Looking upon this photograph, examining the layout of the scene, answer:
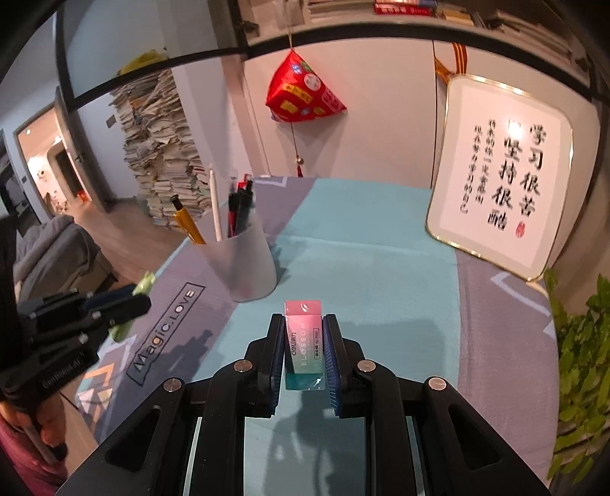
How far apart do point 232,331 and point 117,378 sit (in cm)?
18.6

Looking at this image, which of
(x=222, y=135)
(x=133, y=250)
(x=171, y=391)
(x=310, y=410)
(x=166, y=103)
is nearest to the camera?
(x=171, y=391)

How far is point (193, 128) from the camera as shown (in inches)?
26.23

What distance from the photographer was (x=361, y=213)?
1.174 feet

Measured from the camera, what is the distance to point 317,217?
0.369 meters

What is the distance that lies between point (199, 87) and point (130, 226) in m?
1.782

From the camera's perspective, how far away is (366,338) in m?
0.217

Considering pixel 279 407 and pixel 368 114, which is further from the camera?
pixel 368 114

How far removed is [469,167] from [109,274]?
1.743 meters

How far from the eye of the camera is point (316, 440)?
154 millimetres

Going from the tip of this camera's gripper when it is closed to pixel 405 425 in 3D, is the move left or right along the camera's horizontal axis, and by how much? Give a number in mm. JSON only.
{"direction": "right", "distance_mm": 27}

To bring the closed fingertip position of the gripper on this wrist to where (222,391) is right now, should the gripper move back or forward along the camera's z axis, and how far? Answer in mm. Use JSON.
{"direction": "back", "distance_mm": 65}

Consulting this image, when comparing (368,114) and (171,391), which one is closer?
(171,391)

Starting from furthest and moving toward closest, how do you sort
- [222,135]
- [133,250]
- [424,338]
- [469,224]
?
[133,250]
[222,135]
[469,224]
[424,338]

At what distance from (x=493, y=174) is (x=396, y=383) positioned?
29.4 centimetres

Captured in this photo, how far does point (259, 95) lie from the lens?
567mm

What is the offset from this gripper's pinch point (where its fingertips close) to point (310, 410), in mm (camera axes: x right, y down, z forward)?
(5, 94, 46)

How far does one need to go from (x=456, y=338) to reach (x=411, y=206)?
23.2 cm

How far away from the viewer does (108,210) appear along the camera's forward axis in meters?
2.370

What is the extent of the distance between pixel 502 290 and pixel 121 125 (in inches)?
68.47

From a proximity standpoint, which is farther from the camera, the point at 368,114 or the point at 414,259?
the point at 368,114

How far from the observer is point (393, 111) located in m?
0.465

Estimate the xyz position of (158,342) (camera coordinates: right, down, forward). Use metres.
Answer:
(-0.183, 0.104, 0.244)

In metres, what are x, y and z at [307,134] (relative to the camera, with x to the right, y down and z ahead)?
(0.013, -0.365, 0.613)

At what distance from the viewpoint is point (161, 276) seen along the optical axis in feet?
1.092

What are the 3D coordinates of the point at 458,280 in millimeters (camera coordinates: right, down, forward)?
(187, 24, 238)

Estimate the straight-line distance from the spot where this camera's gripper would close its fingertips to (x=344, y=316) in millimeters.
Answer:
120
